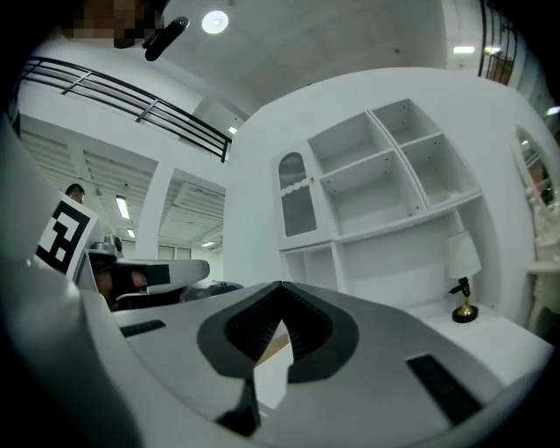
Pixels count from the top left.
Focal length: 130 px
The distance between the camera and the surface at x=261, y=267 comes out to 111.9 cm.
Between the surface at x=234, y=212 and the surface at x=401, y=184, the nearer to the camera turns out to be the surface at x=401, y=184.
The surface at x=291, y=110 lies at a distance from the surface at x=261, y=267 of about 182.1 cm.
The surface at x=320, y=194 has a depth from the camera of 61.3 cm.
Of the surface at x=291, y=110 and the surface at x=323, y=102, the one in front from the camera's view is the surface at x=323, y=102.
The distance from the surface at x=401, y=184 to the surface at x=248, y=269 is 132.1 cm.
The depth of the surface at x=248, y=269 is 121.4 cm.
